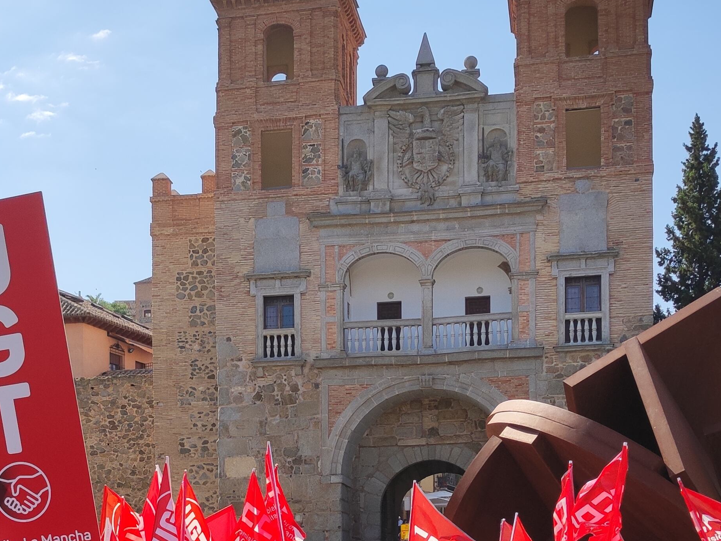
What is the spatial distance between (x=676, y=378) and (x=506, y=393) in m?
16.7

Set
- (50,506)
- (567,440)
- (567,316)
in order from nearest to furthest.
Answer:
(50,506) < (567,440) < (567,316)

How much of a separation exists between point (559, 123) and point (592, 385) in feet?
57.9

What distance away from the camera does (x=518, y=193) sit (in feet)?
96.5

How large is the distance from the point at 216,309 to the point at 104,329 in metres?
11.7

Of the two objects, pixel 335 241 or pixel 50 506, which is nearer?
pixel 50 506

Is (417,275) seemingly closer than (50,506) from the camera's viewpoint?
No

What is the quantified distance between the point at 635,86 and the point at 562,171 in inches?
91.6

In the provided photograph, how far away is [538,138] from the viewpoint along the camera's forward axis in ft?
97.0

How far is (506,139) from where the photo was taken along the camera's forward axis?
29.7 m

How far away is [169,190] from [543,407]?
2304 cm

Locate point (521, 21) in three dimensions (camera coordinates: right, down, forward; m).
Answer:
(3.42, -5.37, 30.11)

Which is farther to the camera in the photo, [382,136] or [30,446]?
[382,136]

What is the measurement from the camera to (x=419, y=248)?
96.6 feet

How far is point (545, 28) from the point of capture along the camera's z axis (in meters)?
30.0

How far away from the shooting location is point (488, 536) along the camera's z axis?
13412 millimetres

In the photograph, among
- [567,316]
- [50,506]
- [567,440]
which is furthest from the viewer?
[567,316]

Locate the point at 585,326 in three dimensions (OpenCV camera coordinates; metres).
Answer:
(4.65, 1.18, 28.79)

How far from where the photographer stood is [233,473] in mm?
29425

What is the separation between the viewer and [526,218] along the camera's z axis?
29.3 meters

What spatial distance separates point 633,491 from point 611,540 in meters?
3.60

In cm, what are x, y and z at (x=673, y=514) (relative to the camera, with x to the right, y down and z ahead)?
(248, 196, 1104)

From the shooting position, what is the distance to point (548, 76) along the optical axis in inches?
1171
